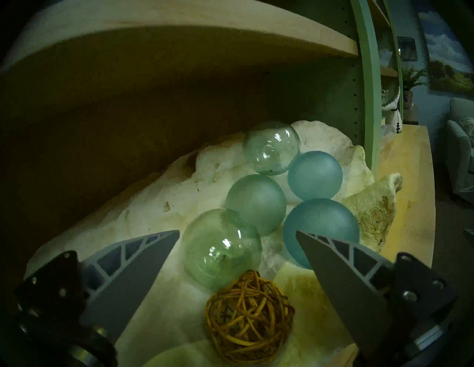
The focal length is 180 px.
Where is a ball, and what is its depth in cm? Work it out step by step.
Pixel: (315, 173)
Endpoints: (287, 176), (342, 173)
Size in the image = sqrt((342 - 287)^2 + (176 - 173)^2) = 55 px
Real size: about 9.2 cm
Depth = focal length * real size / size in the image = 180 * 9.2 / 55 = 30.1 cm
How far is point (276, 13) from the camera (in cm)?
13.8
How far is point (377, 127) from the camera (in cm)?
35.1
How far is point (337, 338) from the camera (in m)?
0.104
